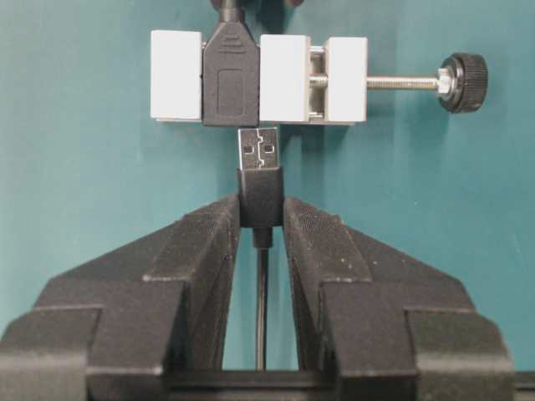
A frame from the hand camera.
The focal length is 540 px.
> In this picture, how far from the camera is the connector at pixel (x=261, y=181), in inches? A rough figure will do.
Its depth is about 6 in.
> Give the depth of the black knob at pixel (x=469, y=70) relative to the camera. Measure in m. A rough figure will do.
It's roughly 0.15 m from the lens.
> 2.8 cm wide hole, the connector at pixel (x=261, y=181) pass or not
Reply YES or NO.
YES
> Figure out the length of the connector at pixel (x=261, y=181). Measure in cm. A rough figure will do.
close to 3 cm
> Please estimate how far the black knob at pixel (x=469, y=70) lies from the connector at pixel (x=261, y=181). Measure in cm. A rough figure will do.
Somewhere around 7 cm.
